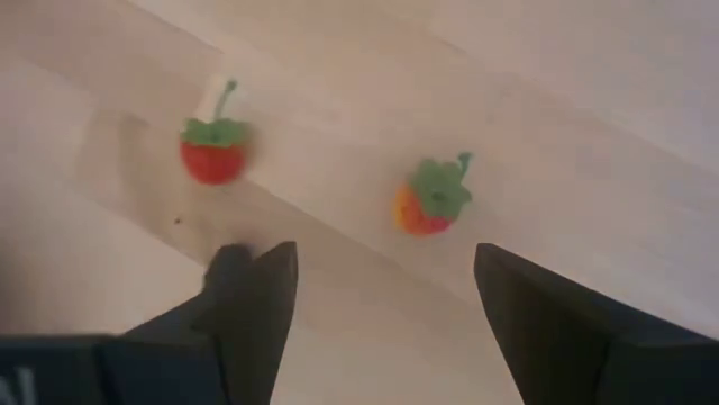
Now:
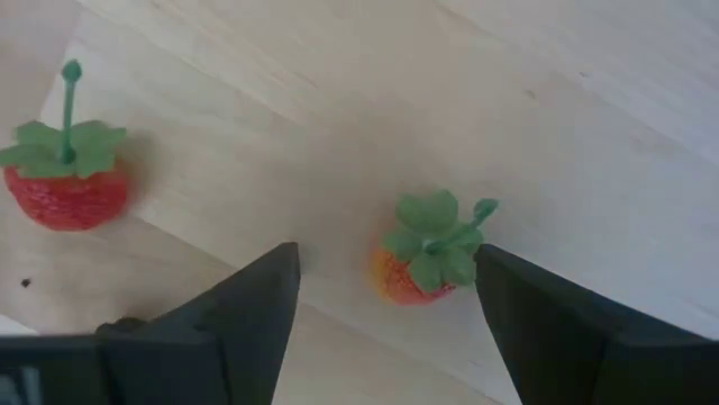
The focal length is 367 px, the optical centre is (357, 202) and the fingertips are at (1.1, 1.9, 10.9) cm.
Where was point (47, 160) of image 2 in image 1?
[203, 138]
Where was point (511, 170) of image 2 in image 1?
[485, 137]
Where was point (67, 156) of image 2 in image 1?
[214, 137]
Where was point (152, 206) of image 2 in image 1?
[258, 172]
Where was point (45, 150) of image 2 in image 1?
[201, 133]
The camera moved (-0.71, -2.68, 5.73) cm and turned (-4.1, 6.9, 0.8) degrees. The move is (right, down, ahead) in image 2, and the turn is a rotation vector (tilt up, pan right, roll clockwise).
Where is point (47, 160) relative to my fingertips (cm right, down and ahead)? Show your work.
In image 1: (203, 138)
Lens distortion: small
With the camera's turn undone = (203, 138) rotated by (4.1, -6.9, -0.8) degrees = (144, 108)
Disparity in x = 144 - 47 = 97 px
Pixels from centre = 144 - 357 = -213 px
Depth = (focal length × move right - pixels from centre × move ahead) / disparity = (367 × (-0.71) - (-213) × 5.73) / 97 = (-260.57 - (-1220.49)) / 97 = 959.92 / 97 = 9.9 cm
Right of the camera ≈ -8.5 cm
Down from the camera ≈ -1.2 cm
From the fingertips = (right, down, depth) - fingertips = (-8.5, -1.2, 9.9) - (1.1, 1.9, 10.9) = (-9.6, -3.1, -1.0) cm
Is that point where the fingertips would close? no
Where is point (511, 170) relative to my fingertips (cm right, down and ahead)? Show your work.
In image 1: (485, 137)
Lens distortion: small
With the camera's turn undone = (485, 137) rotated by (4.1, -6.9, -0.8) degrees = (438, 111)
Disparity in x = 438 - 511 = -73 px
Pixels from centre = 438 - 357 = 81 px
Depth = (focal length × move right - pixels from centre × move ahead) / disparity = (367 × (-0.71) - 81 × 5.73) / (-73) = (-260.57 - 464.13) / (-73) = -724.7 / (-73) = 9.9 cm
Right of the camera = (x - centre x) × depth / focal length = (511 - 357) × 9.9 / 367 = 4.2 cm
Down from the camera = (y - centre y) × depth / focal length = (170 - 202) × 9.9 / 367 = -0.9 cm
From the fingertips = (right, down, depth) - fingertips = (4.2, -0.9, 9.9) - (1.1, 1.9, 10.9) = (3.1, -2.8, -1.0) cm
Is that point where the fingertips would close? no
